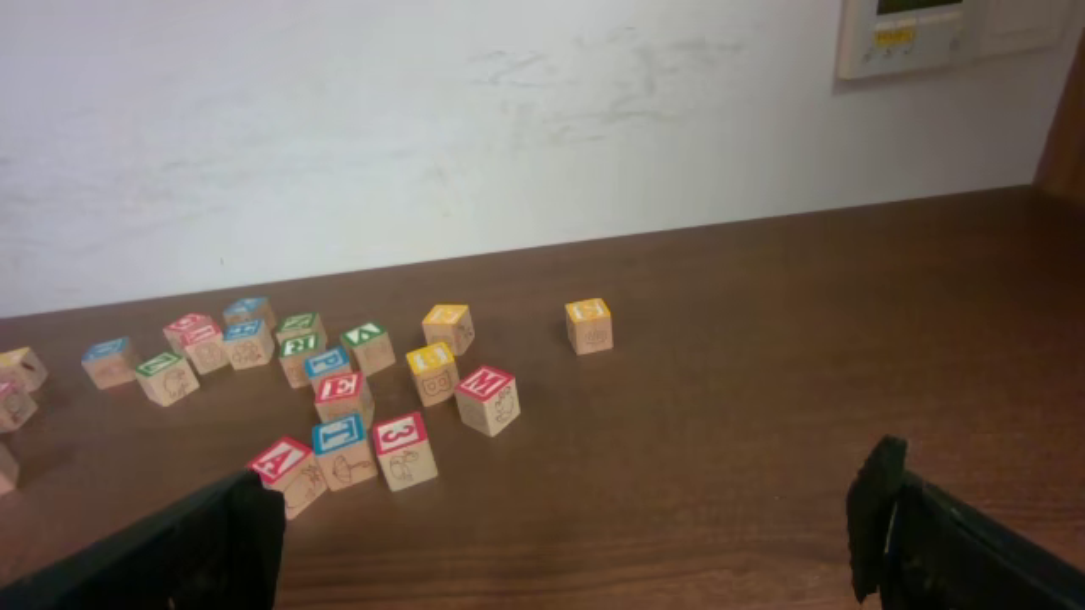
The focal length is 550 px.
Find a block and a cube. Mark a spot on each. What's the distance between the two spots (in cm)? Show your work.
Block: pixel (400, 441), depth ≈ 32.8 cm
Cube: pixel (341, 446), depth ≈ 32.7 cm
Difference in the image plane ≈ 3.6 cm
Depth difference = 32.8 - 32.7 = 0.1 cm
Total distance = sqrt(difference in the image plane^2 + depth difference^2) = sqrt(3.6^2 + 0.1^2) = 3.6 cm
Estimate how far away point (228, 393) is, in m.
0.448
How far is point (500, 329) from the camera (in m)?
0.485
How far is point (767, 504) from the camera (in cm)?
29.2
